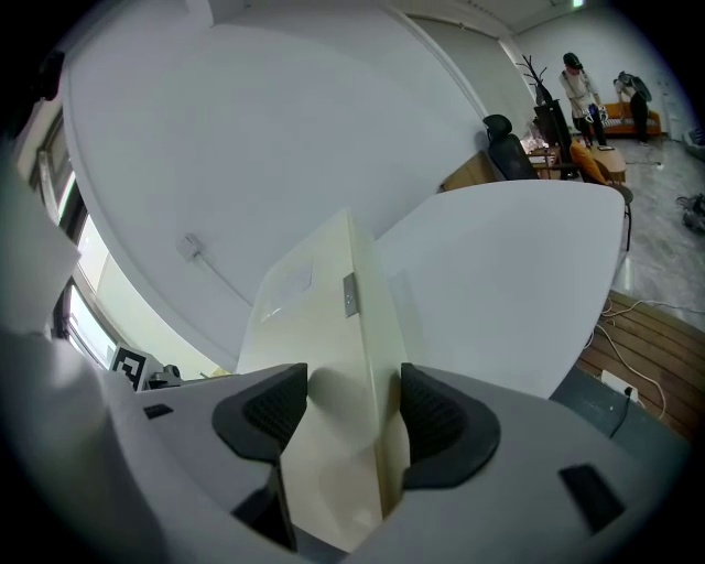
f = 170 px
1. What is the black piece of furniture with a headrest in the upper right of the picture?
An office chair
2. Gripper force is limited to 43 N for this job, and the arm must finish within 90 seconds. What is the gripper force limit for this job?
43 N
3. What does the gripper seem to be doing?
It is holding a cream-coloured, box-like object by a white tabletop.
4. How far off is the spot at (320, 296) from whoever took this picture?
13.0 cm
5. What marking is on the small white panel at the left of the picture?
A black-and-white square marker pattern
